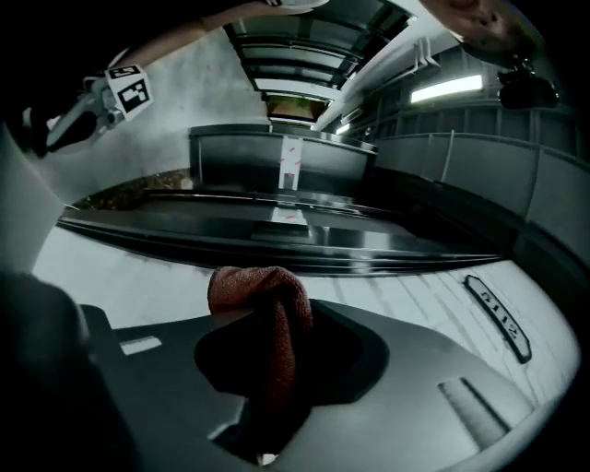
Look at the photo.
### need distance the point at <280, 198> to the reddish-brown cloth at <262, 300>
Give it in centimeters. Number only.
109.1

### Say the depth of the reddish-brown cloth at <262, 300>. Give it in centimeters. Number only.
9.0

### Estimate how far from the lens the point at <253, 156> is. Give it in centimeters. Number only.
164.2

